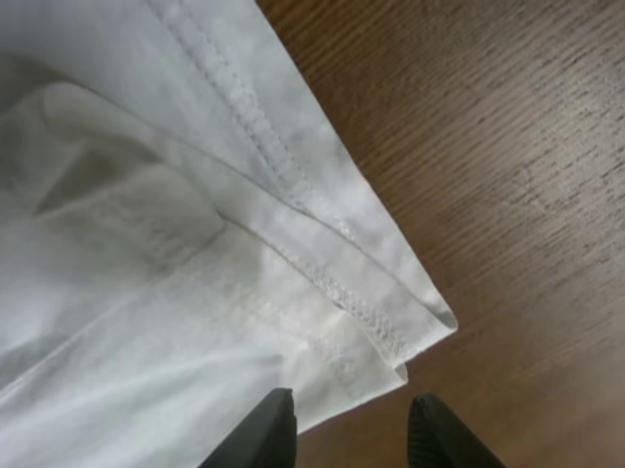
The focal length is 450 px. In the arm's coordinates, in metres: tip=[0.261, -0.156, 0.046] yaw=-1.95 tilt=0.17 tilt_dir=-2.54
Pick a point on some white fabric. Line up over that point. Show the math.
White fabric: at (168, 269)
Where the gripper would land: (326, 268)
Error right in the picture ≈ -0.048 m
Error up in the picture ≈ 0.006 m
Picture right, in the arm's axes = (cos(yaw), sin(yaw)) = (cos(-1.95), sin(-1.95)) = (-0.370, -0.929)
Picture up, in the arm's axes = (-sin(yaw), cos(yaw)) = (0.929, -0.370)
Move = error right × picture right + error up × picture up = -0.048 × (-0.370, -0.929) + 0.006 × (0.929, -0.370) = (0.023, 0.042) m
Target = tip + move = (0.261, -0.156) + (0.023, 0.042) = (0.284, -0.114) m
Length of the move = √(0.023² + 0.042²) = 0.048 m
Lined up before the move (within 0.02 m)? 0.048 ≥ 0.02, so no
